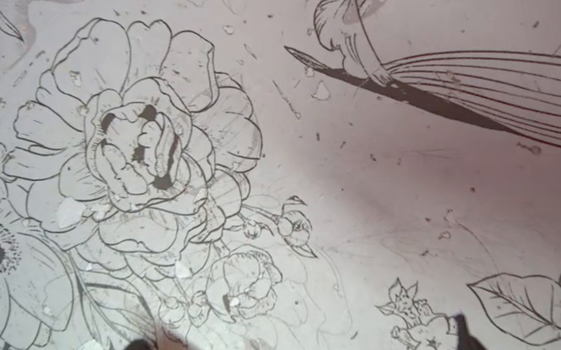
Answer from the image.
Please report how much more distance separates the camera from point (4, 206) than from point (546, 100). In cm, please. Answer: 3.2 centimeters.
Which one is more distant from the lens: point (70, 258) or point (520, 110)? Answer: Point (70, 258).
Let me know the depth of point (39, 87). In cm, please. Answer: 19.5 centimeters.
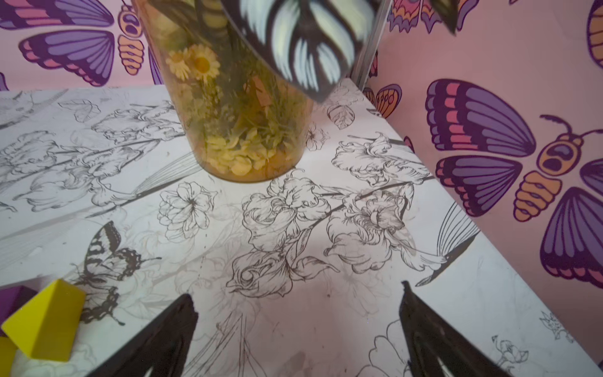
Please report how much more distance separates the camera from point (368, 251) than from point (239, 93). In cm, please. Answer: 3.8 centimeters.
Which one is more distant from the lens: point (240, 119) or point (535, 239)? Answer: Point (535, 239).
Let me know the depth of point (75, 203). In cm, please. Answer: 20.4 centimeters.
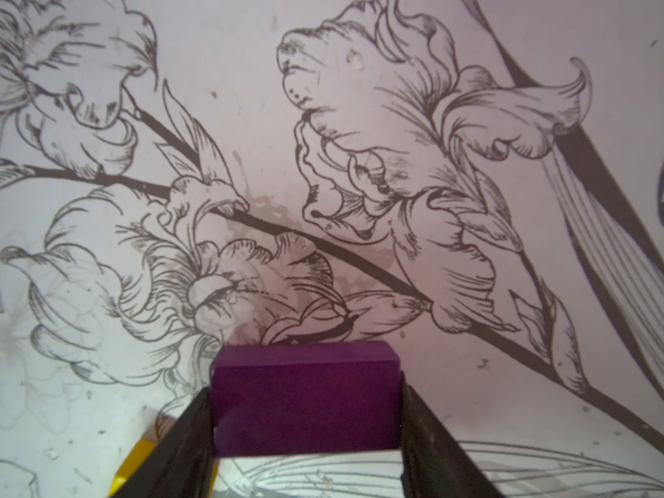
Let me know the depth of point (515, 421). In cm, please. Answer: 11.3 centimeters.
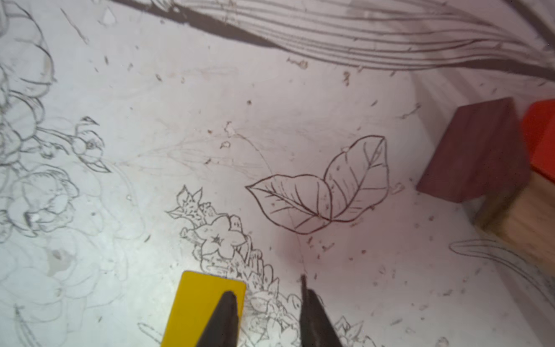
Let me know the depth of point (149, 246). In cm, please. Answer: 13.0 centimeters.
